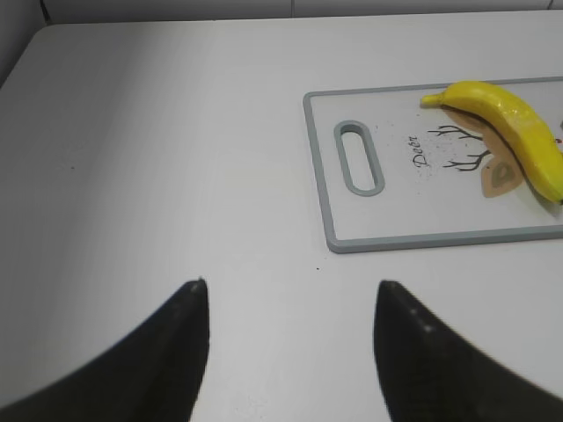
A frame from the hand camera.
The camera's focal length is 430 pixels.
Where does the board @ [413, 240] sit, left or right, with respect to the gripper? Right
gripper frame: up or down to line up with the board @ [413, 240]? Down
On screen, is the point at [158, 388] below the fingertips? Yes
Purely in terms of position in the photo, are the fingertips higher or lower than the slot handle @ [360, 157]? Lower
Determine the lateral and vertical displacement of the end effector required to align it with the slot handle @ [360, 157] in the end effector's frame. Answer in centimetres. 7.8 centimetres right / 4.9 centimetres down
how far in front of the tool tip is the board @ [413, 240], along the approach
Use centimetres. 25.4 centimetres
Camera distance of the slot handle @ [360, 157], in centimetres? 46.3 centimetres
